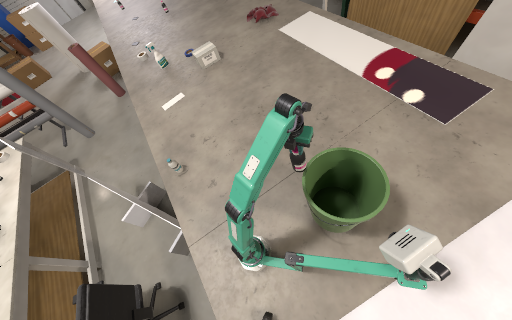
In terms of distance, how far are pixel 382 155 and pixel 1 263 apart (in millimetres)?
2832

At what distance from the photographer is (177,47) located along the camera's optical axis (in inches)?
94.50

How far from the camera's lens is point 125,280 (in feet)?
6.790

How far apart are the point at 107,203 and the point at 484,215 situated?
3447 mm

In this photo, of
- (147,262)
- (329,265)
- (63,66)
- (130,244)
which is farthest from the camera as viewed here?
(63,66)

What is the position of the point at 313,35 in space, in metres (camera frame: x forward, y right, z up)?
(1.892, 0.540, 1.168)

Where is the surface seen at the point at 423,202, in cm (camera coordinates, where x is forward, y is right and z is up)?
(100.6, 83.6, -21.2)

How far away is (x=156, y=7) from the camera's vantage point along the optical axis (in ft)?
10.584

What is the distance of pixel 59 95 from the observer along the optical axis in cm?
444.9

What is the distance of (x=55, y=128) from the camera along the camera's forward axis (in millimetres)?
3815

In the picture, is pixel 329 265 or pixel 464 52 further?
pixel 464 52

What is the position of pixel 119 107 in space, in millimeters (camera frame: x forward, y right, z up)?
(3669, -2484, 956)

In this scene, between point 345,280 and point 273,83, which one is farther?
point 273,83

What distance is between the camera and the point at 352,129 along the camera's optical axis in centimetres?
130.5

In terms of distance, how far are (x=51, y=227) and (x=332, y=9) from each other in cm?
536.6

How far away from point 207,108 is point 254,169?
134.6 centimetres

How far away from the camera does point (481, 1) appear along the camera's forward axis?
85.71 inches

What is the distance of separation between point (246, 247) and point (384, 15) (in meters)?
3.545

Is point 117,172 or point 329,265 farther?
point 117,172

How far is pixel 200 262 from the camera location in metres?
1.111

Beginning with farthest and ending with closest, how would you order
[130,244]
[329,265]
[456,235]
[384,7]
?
[384,7] → [130,244] → [456,235] → [329,265]

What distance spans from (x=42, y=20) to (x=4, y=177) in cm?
364.7

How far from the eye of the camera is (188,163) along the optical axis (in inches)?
58.22
